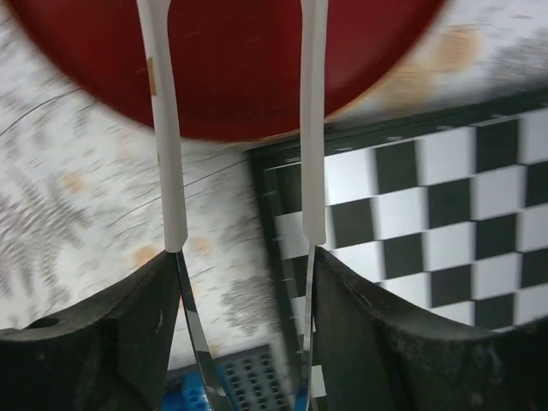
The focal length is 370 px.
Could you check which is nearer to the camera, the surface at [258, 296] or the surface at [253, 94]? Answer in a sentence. The surface at [253, 94] is the nearer one.
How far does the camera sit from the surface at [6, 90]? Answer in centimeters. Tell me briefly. Around 24.2 centimeters.
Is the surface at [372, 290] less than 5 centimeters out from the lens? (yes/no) no
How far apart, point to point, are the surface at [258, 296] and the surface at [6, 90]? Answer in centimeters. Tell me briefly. Looks like 24.4 centimeters.
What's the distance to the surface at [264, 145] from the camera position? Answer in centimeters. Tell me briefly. Estimated at 26.0 centimeters.
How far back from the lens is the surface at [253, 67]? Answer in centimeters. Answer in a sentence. It's roughly 25.1 centimeters from the lens.
